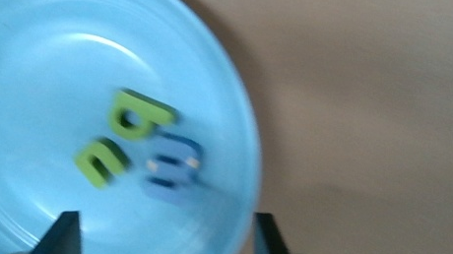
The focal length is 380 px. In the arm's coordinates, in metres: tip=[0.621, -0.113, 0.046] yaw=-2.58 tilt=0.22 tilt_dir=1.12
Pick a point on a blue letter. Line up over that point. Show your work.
Blue letter: at (172, 168)
Spot straight below the gripper: (185, 198)
Gap right in the picture ≈ -0.006 m
Gap up in the picture ≈ 0.017 m
Picture right, in the arm's axes = (cos(yaw), sin(yaw)) = (cos(-2.58), sin(-2.58)) = (-0.846, -0.533)
Picture up, in the arm's axes = (-sin(yaw), cos(yaw)) = (0.533, -0.846)
Move = gap right × picture right + gap up × picture up = -0.006 × (-0.846, -0.533) + 0.017 × (0.533, -0.846) = (0.014, -0.011) m
New position = tip + move = (0.621, -0.113) + (0.014, -0.011) = (0.635, -0.124) m
Length of the move = √(0.014² + (-0.011)²) = 0.018 m
Lined up before moving (within 0.02 m)? 0.018 < 0.02, so yes
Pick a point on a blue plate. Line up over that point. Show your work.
Blue plate: at (0, 72)
Spot straight below the gripper: (185, 198)
Gap right in the picture ≈ -0.105 m
Gap up in the picture ≈ 0.066 m
Picture right, in the arm's axes = (cos(yaw), sin(yaw)) = (cos(-2.58), sin(-2.58)) = (-0.846, -0.533)
Picture up, in the arm's axes = (-sin(yaw), cos(yaw)) = (0.533, -0.846)
Move = gap right × picture right + gap up × picture up = -0.105 × (-0.846, -0.533) + 0.066 × (0.533, -0.846) = (0.124, 0.000) m
New position = tip + move = (0.621, -0.113) + (0.124, 0.000) = (0.745, -0.113) m
Length of the move = √(0.124² + 0.000²) = 0.124 m
Lined up before moving (within 0.02 m)? 0.124 ≥ 0.02, so no
